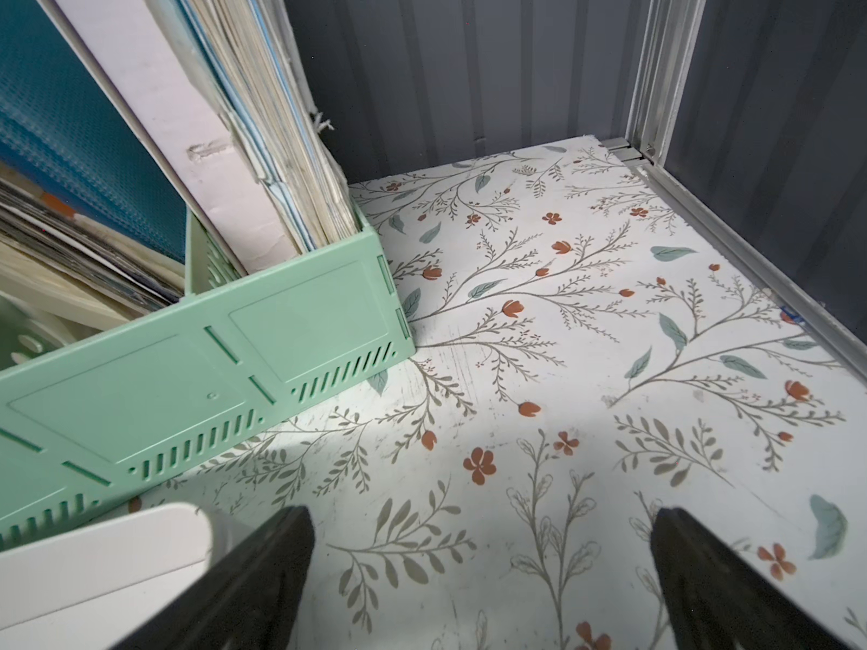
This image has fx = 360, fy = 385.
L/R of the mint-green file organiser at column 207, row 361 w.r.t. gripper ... left
